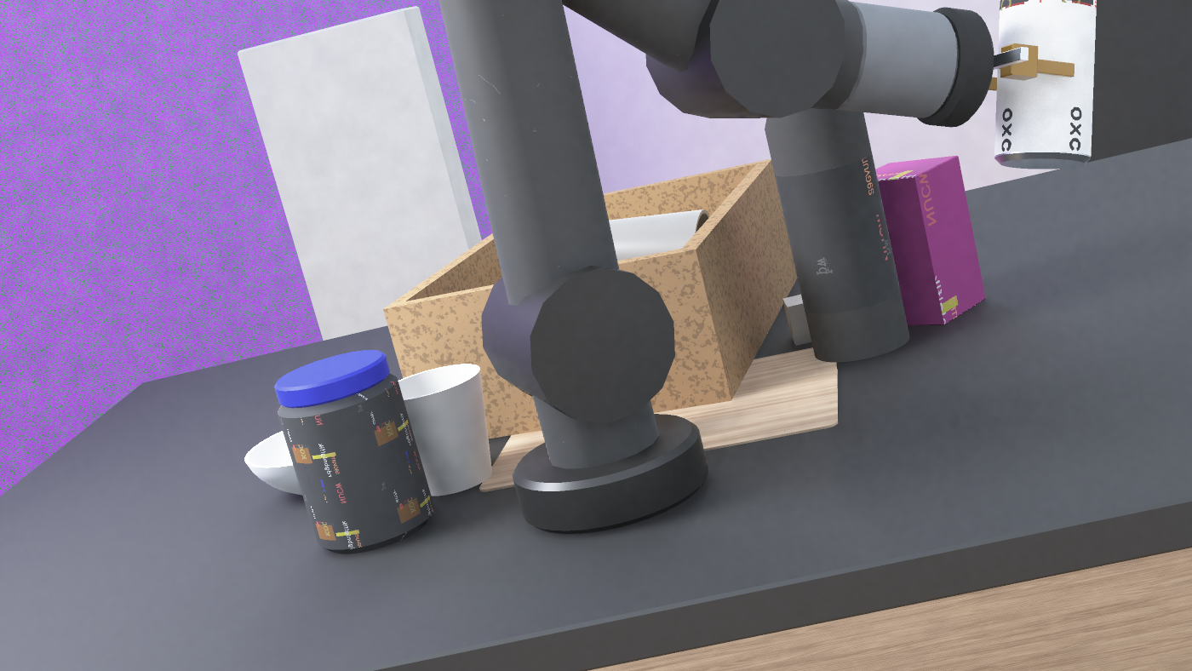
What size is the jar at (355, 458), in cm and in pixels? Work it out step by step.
Actual span ≈ 13.4 cm
Endpoints: (326, 359), (382, 546)
Span in pixels = √((382 - 326)² + (546 - 359)²) = 195 px
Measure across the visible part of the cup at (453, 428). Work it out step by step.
Actual span ≈ 5.3 cm
Endpoints: (415, 439), (485, 419)
Span in pixels = √((485 - 415)² + (439 - 419)²) = 73 px
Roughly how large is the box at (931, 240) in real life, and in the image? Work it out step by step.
Actual span ≈ 13.2 cm
Endpoints: (916, 160), (948, 321)
Span in pixels = √((948 - 916)² + (321 - 160)²) = 164 px
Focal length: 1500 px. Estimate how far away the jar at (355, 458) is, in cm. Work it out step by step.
Depth = focal length × actual span / span in pixels = 1500 × 13.4 / 195 = 103.1 cm
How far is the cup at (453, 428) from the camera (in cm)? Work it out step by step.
Depth = focal length × actual span / span in pixels = 1500 × 5.3 / 73 = 108.9 cm
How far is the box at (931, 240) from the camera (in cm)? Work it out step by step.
Depth = focal length × actual span / span in pixels = 1500 × 13.2 / 164 = 120.7 cm
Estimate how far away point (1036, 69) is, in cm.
101.2
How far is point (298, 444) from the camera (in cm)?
100.3
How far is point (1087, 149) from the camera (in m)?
1.05
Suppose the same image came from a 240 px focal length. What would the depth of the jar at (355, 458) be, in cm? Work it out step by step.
Depth = focal length × actual span / span in pixels = 240 × 13.4 / 195 = 16.5 cm
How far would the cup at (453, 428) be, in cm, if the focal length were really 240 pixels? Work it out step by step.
Depth = focal length × actual span / span in pixels = 240 × 5.3 / 73 = 17.4 cm
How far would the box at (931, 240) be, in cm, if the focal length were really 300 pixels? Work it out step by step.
Depth = focal length × actual span / span in pixels = 300 × 13.2 / 164 = 24.1 cm
